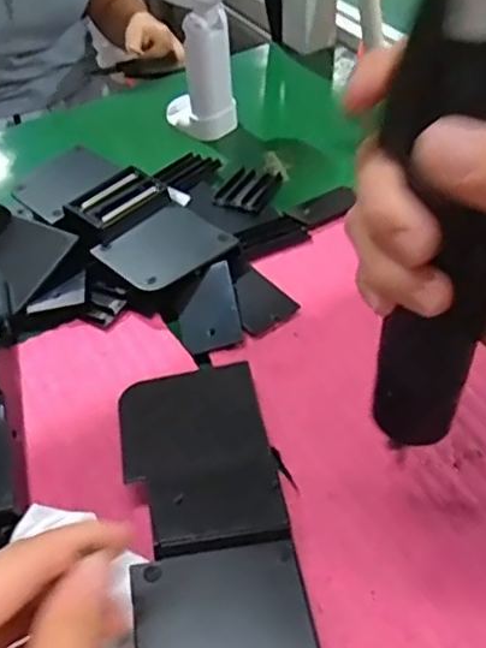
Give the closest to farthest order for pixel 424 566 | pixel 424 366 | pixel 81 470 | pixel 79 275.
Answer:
pixel 424 366
pixel 424 566
pixel 81 470
pixel 79 275

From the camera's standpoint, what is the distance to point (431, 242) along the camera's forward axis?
217mm

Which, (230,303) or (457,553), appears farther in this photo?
(230,303)

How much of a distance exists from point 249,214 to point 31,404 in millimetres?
206

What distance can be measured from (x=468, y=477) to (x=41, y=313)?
26.0 centimetres

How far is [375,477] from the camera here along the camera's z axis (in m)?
0.355

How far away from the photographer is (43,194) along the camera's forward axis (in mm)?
485

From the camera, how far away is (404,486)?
351mm

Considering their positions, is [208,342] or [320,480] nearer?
[320,480]

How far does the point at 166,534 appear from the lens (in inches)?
12.04

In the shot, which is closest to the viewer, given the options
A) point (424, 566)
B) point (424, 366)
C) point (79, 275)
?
point (424, 366)

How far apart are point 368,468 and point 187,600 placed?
114mm

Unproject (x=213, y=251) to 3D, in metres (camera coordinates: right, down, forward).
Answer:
(-0.018, -0.045, 0.439)

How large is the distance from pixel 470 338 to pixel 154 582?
0.162 meters

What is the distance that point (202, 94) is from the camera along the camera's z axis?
1.849 feet

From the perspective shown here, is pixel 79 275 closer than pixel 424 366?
No

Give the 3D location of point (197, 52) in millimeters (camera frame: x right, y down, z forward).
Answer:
(-35, -211, 541)

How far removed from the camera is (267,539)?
12.21 inches

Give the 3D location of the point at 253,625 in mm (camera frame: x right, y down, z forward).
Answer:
(4, 120, 290)

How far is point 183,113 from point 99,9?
45.0 cm

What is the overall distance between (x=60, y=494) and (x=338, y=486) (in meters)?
0.136

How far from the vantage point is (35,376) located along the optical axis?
40.9cm

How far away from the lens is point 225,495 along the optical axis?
0.321 metres
